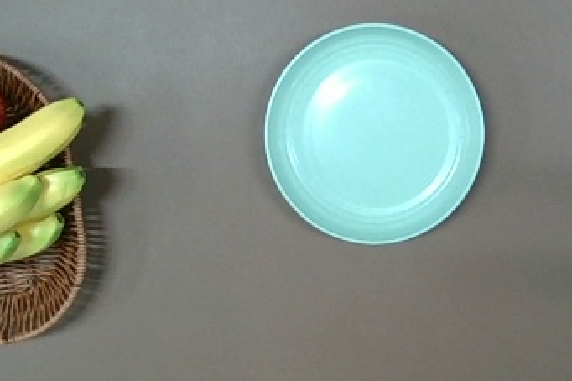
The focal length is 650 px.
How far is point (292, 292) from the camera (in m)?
0.642
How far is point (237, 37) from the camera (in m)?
0.600
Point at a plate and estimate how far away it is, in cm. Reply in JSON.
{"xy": [374, 121], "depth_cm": 60.5}
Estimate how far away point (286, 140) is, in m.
0.601
